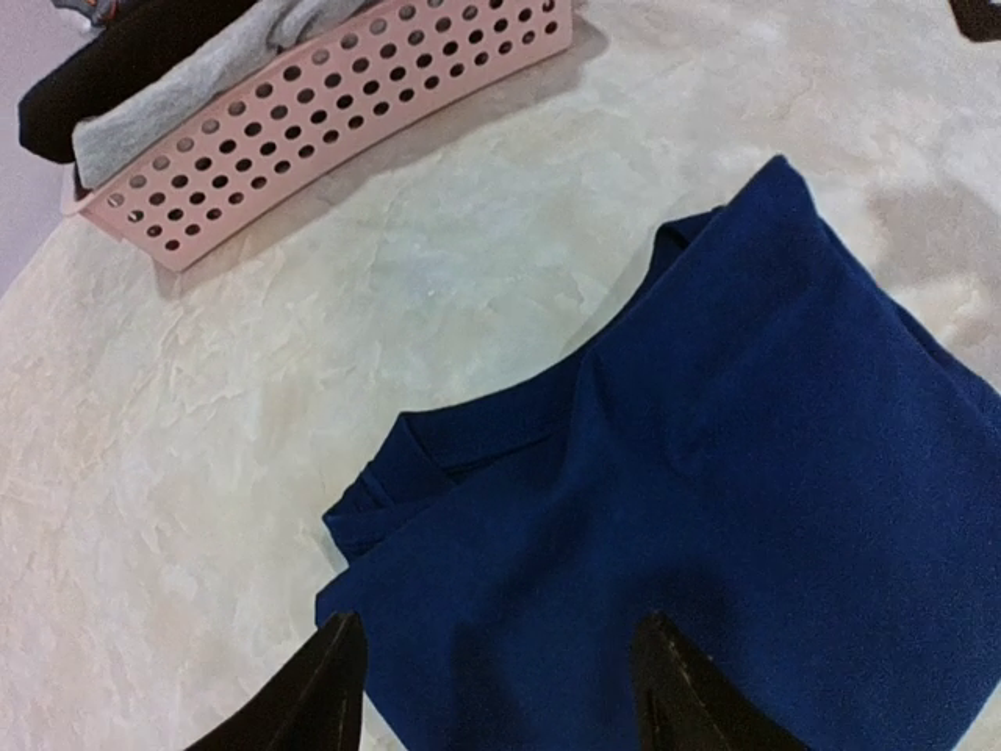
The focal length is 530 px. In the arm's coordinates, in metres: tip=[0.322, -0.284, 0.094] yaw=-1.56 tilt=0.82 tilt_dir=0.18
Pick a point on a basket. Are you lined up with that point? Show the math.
Basket: at (404, 58)
Going straight down, the gripper lands at: (535, 614)
Gap right in the picture ≈ -0.055 m
Gap up in the picture ≈ 0.238 m
Picture right, in the arm's axes = (cos(yaw), sin(yaw)) = (cos(-1.56), sin(-1.56)) = (0.011, -1.000)
Picture up, in the arm's axes = (-sin(yaw), cos(yaw)) = (1.000, 0.011)
Move = gap right * picture right + gap up * picture up = -0.055 * (0.011, -1.000) + 0.238 * (1.000, 0.011) = (0.237, 0.058) m
Target = tip + move = (0.322, -0.284) + (0.237, 0.058) = (0.559, -0.226) m
Length of the move = sqrt(0.237^2 + 0.058^2) = 0.244 m
Lined up (within 0.02 m)? 0.244 >= 0.02, so no
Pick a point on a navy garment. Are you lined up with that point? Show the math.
Navy garment: at (762, 462)
Going straight down, the gripper lands at: (535, 614)
Gap right in the picture ≈ 0.074 m
Gap up in the picture ≈ 0.044 m
Picture right, in the arm's axes = (cos(yaw), sin(yaw)) = (cos(-1.56), sin(-1.56)) = (0.011, -1.000)
Picture up, in the arm's axes = (-sin(yaw), cos(yaw)) = (1.000, 0.011)
Move = gap right * picture right + gap up * picture up = 0.074 * (0.011, -1.000) + 0.044 * (1.000, 0.011) = (0.045, -0.074) m
Target = tip + move = (0.322, -0.284) + (0.045, -0.074) = (0.367, -0.358) m
Length of the move = sqrt(0.045^2 + (-0.074)^2) = 0.087 m
Lined up (within 0.02 m)? 0.087 >= 0.02, so no
